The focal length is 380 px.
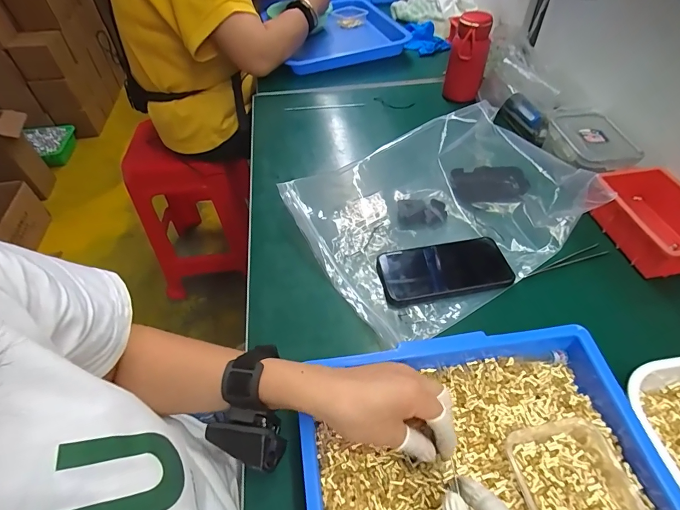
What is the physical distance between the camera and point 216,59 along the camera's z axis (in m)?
0.849

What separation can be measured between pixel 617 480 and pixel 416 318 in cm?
22.1

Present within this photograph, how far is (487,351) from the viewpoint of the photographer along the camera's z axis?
1.245ft

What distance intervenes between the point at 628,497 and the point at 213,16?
918mm

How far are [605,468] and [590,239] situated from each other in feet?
0.947

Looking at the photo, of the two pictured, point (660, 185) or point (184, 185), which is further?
point (184, 185)

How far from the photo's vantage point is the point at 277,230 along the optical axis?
534mm

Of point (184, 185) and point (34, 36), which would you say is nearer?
point (184, 185)

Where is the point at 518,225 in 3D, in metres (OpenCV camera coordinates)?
(0.245, -0.041, 0.518)

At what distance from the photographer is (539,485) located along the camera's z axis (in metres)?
0.313

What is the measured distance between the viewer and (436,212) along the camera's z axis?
53.8 centimetres

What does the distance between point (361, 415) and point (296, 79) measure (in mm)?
750

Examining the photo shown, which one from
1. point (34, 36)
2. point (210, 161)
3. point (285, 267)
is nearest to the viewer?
point (285, 267)

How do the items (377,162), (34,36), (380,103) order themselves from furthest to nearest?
(34,36) > (380,103) > (377,162)

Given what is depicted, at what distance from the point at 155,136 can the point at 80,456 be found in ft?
3.896

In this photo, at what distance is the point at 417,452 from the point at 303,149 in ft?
1.657

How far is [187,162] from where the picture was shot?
1081mm

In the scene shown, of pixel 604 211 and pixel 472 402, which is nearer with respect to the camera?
pixel 472 402

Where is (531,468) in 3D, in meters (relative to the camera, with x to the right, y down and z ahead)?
(0.163, 0.182, 0.321)

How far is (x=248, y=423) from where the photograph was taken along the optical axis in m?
0.313

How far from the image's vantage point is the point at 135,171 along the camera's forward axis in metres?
1.100

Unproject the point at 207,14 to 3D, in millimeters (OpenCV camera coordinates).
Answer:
(-256, -465, 729)

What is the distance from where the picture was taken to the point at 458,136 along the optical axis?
541 millimetres
